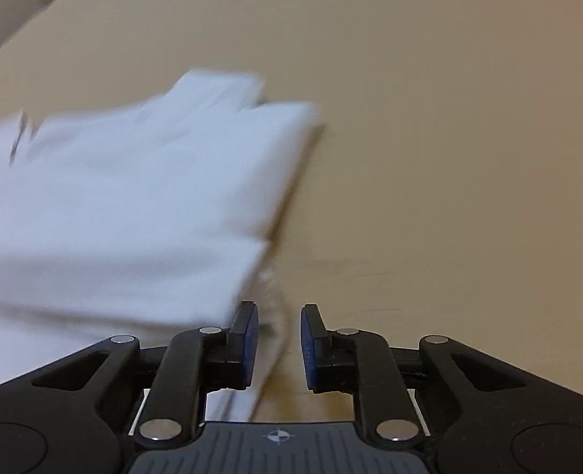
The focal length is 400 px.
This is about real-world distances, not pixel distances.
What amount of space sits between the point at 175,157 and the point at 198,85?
8.9 cm

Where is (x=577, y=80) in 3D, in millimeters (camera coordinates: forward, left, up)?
(274, -259, 136)

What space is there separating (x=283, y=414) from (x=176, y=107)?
255 millimetres

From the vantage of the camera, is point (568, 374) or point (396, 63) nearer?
point (568, 374)

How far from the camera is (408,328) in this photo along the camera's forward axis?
0.628 ft

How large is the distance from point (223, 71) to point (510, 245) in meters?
0.29

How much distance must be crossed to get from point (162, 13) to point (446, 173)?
19.02 inches

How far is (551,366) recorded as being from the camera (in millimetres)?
162

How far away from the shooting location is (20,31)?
29.21 inches

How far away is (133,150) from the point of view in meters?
0.30

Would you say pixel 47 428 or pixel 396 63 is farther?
pixel 396 63

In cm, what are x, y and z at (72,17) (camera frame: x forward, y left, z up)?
(64.5, 44.3, 44.4)

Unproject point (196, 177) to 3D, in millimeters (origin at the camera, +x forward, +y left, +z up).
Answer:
(259, 62, 39)

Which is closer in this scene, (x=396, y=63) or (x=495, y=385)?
(x=495, y=385)

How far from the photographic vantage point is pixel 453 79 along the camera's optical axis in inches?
11.63

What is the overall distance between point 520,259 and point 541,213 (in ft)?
0.13

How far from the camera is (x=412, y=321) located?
193 mm

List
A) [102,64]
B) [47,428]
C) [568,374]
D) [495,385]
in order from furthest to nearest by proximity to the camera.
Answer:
[102,64]
[568,374]
[495,385]
[47,428]

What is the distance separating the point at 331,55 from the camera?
34.5 centimetres

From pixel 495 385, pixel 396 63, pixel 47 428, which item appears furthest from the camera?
pixel 396 63

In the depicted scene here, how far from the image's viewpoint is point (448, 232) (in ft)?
0.71

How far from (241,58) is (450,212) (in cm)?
25.9

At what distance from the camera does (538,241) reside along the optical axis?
0.20 m
